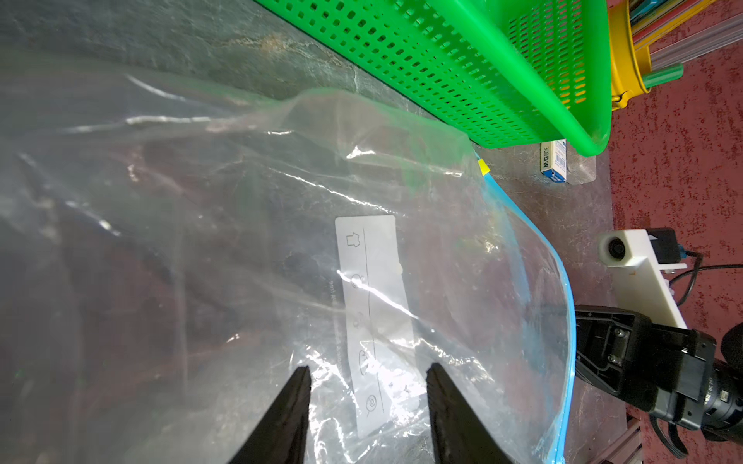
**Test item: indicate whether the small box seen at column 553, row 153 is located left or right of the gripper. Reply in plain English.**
To bring the tool in line with the small box seen at column 553, row 153, nudge it right.

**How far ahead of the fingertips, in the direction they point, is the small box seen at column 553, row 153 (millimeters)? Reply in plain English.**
Along the tool axis, the small box seen at column 553, row 153 sits beyond the tool tip by 314 mm.

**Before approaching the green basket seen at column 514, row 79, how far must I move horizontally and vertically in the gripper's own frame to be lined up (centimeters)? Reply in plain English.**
The in-plane displacement from the gripper axis to the green basket seen at column 514, row 79 amounts to 8.3 cm right and 9.3 cm up.

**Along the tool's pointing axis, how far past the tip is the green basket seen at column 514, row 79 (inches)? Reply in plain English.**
For the fingertips to be even with the green basket seen at column 514, row 79, the arm must advance 4.2 in.

